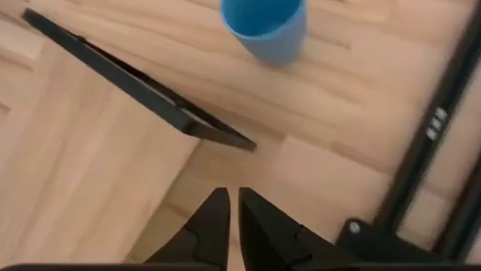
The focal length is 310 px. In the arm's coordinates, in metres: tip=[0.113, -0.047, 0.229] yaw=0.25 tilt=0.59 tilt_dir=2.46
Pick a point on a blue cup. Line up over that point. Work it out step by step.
Blue cup: pixel (265, 13)
Spot straight below the gripper: (302, 184)
Error right in the picture ≈ -0.033 m
Error up in the picture ≈ 0.195 m
Picture right, in the arm's axes = (cos(yaw), sin(yaw)) = (cos(0.25), sin(0.25)) = (0.969, 0.247)
Picture up, in the arm's axes = (-sin(yaw), cos(yaw)) = (-0.247, 0.969)
Move = error right × picture right + error up × picture up = -0.033 × (0.969, 0.247) + 0.195 × (-0.247, 0.969) = (-0.080, 0.181) m
Target = tip + move = (0.113, -0.047) + (-0.080, 0.181) = (0.033, 0.134) m
Distance to move = √((-0.080)² + 0.181²) = 0.198 m
Already lined up (within 0.02 m)? 0.198 ≥ 0.02, so no
